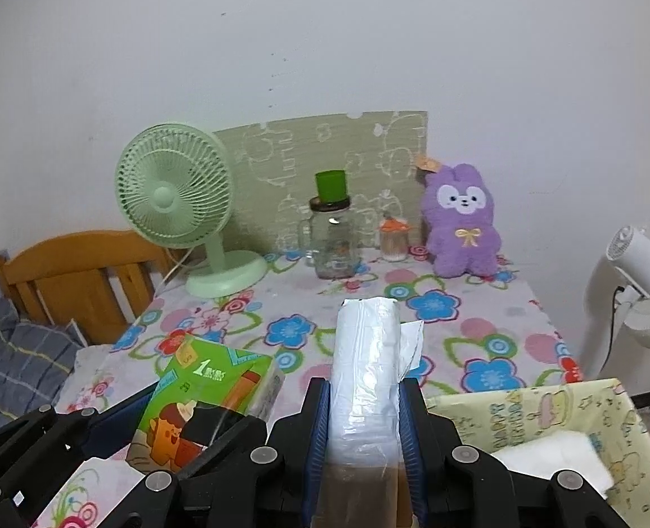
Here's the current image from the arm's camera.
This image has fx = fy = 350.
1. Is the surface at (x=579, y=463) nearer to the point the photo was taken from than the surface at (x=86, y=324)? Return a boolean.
True
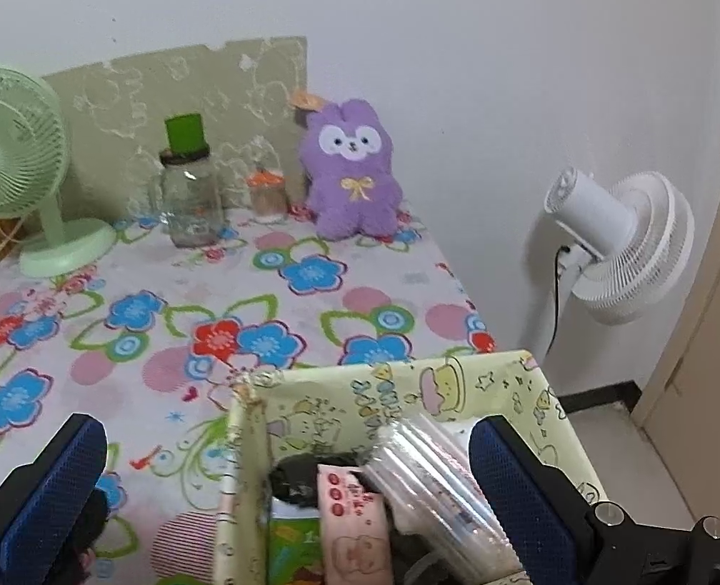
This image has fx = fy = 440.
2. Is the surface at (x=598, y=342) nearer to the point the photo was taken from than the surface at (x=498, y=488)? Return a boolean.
False
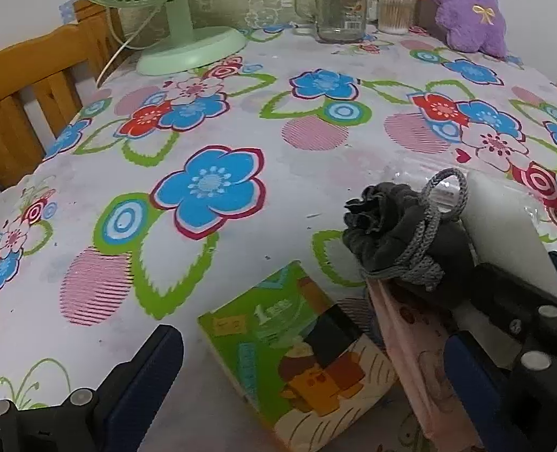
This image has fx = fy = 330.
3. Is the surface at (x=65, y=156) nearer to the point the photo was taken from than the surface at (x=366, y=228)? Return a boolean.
False
